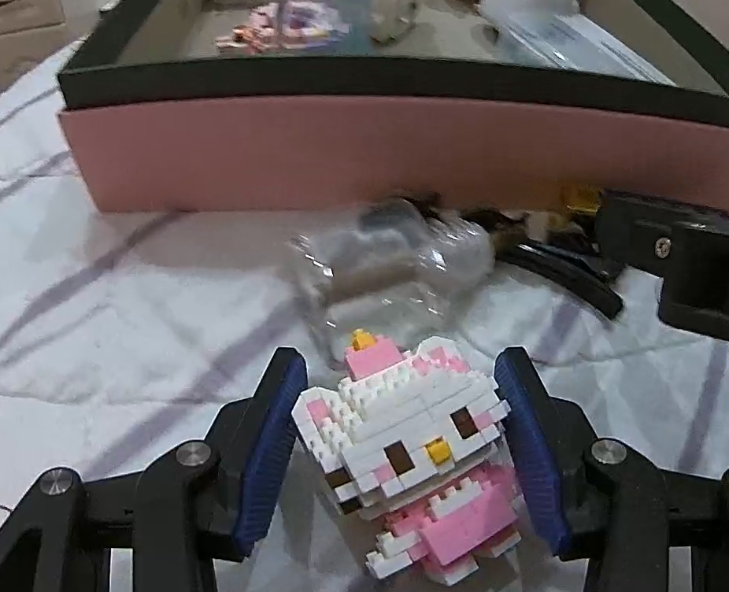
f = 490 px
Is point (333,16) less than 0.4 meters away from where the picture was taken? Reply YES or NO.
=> YES.
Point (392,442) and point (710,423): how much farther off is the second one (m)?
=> Roughly 0.031 meters.
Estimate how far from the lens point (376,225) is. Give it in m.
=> Roughly 0.153 meters.
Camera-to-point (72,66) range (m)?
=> Roughly 0.126 meters.
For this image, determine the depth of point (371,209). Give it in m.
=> Roughly 0.164 meters.
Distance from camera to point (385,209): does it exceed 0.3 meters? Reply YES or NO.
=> NO.
